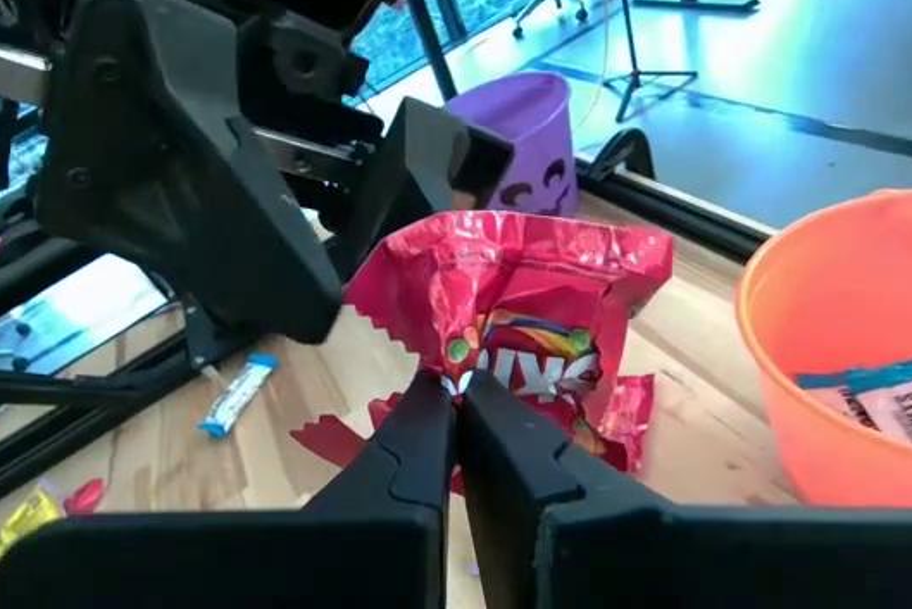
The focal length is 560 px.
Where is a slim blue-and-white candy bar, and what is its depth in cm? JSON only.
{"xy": [230, 402], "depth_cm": 51.0}
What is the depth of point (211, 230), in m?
0.110
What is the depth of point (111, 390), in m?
0.560
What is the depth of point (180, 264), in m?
0.117
